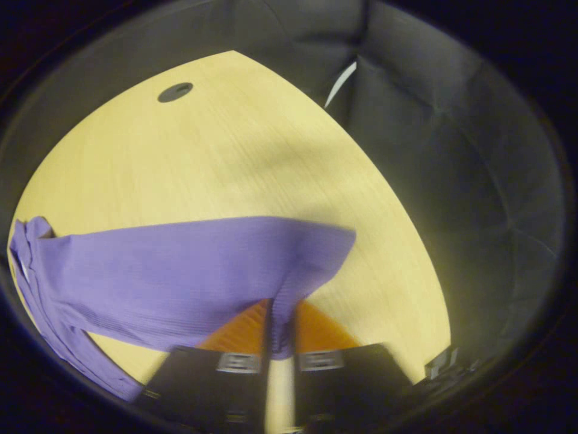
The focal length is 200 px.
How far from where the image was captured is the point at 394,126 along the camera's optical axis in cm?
37.3

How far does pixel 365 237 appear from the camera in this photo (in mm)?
149

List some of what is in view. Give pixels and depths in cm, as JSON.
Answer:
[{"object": "sleeve", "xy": [180, 271], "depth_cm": 12.8}]

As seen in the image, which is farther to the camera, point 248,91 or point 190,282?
point 248,91

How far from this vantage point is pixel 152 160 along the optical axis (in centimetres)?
15.8

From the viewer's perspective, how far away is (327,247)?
0.463 feet

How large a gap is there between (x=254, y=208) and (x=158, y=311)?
131 mm

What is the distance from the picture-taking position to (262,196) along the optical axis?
0.154 meters

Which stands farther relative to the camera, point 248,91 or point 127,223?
point 248,91

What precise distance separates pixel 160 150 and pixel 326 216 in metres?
0.183

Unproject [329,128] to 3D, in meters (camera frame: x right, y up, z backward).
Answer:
(0.042, 0.103, -0.178)

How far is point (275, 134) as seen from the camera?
0.172m

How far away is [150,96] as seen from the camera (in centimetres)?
19.0

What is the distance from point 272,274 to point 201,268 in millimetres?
54

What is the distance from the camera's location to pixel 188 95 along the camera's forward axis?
18.8 cm

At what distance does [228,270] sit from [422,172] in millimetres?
493

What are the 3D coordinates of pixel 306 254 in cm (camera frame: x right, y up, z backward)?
(1.3, -3.1, -13.9)

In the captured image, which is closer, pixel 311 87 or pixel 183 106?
pixel 183 106
